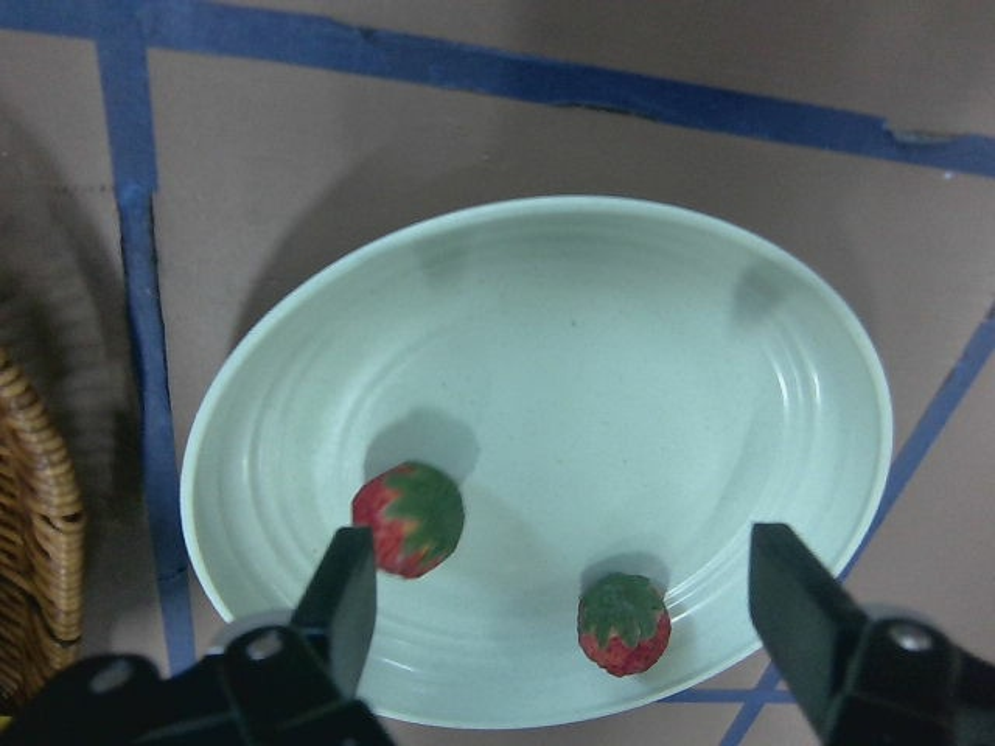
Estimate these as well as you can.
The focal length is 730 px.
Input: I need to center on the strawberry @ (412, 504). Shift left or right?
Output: left
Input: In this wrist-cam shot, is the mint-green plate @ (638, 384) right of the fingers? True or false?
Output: true
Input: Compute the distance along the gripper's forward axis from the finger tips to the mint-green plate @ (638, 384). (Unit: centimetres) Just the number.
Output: 5.0
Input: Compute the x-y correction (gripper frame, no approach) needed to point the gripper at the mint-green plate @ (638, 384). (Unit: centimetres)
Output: right 2.3 / up 2.5
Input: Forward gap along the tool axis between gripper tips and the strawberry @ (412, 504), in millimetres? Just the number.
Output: 38
